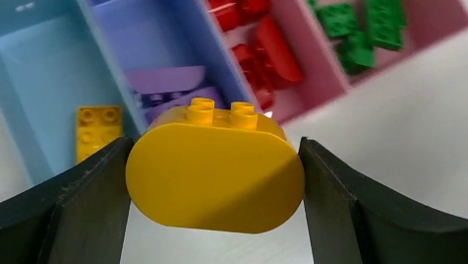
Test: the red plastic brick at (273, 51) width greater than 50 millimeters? No.
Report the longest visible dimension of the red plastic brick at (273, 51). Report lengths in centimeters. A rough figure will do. 6 centimeters.
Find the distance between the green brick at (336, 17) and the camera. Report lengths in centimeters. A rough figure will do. 36 centimeters.
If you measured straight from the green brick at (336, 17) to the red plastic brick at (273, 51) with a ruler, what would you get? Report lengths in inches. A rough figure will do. 3 inches.
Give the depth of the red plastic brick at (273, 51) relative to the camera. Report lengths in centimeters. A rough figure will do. 32 centimeters.
